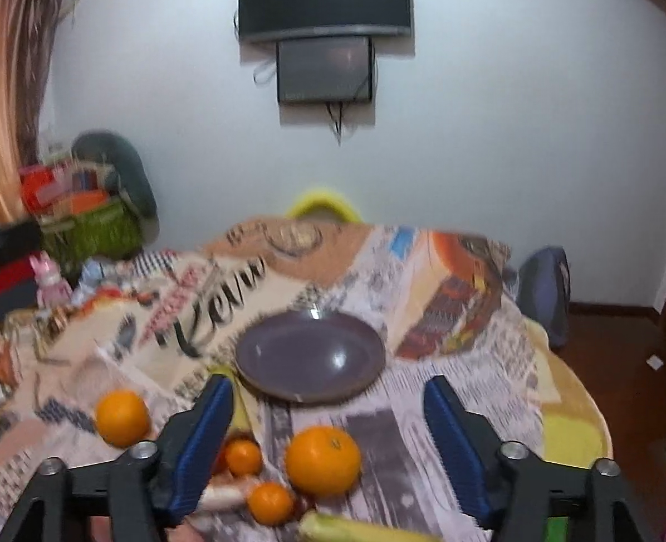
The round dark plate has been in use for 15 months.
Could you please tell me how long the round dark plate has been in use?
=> The round dark plate has been in use for 15 months.
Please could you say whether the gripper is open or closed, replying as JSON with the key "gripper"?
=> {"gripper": "open"}
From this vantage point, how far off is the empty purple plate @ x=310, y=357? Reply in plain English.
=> Its depth is about 43.0 cm.
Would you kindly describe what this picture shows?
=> A robot gripper is held over a bed with a patterned cover, on which lie a round dark plate and several orange fruits, with a screen mounted on the pale wall behind.
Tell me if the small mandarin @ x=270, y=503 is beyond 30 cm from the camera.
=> no
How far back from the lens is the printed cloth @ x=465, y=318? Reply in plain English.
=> The printed cloth @ x=465, y=318 sits about 51.7 cm away.
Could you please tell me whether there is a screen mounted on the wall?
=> Yes, there is.
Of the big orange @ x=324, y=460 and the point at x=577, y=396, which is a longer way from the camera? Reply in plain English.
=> The point at x=577, y=396 is further away.
